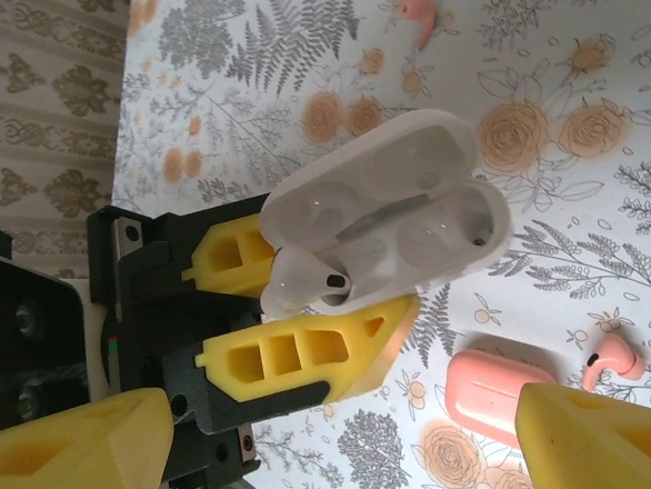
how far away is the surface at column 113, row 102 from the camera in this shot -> About 63.5 cm.
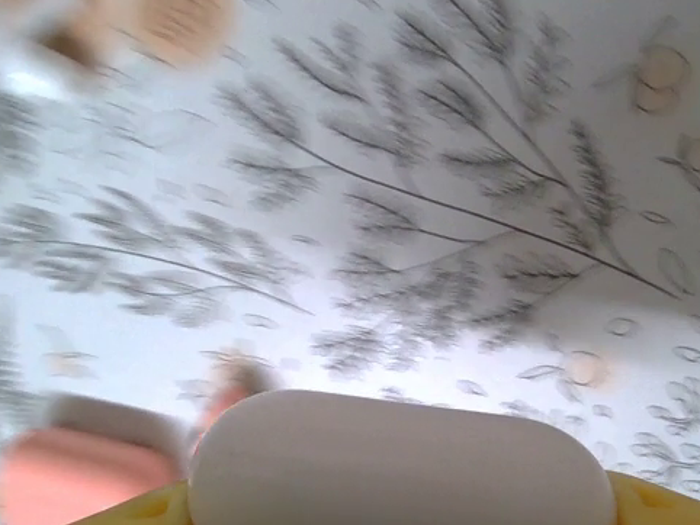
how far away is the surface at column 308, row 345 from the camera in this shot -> About 15.7 cm.
